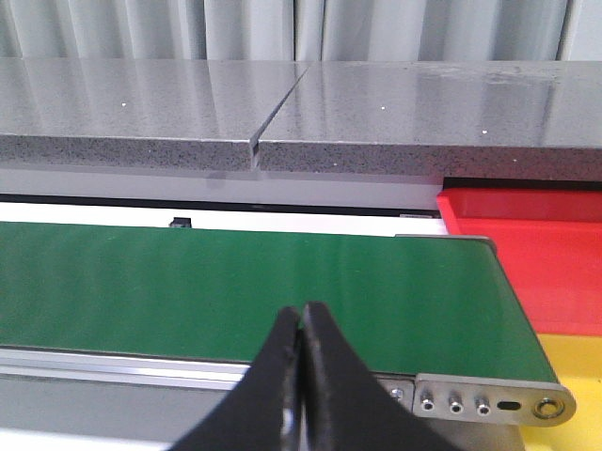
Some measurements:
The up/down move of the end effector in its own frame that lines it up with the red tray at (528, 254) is 0.137 meters down.
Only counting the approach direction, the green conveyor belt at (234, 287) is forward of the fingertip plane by 0.183 meters.
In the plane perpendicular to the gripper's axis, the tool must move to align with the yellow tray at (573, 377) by 0.191 meters to the right and 0.153 meters down.
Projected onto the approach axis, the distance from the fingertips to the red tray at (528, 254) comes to 0.342 meters.
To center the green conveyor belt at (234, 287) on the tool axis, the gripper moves 0.048 meters to the left and 0.089 meters down.
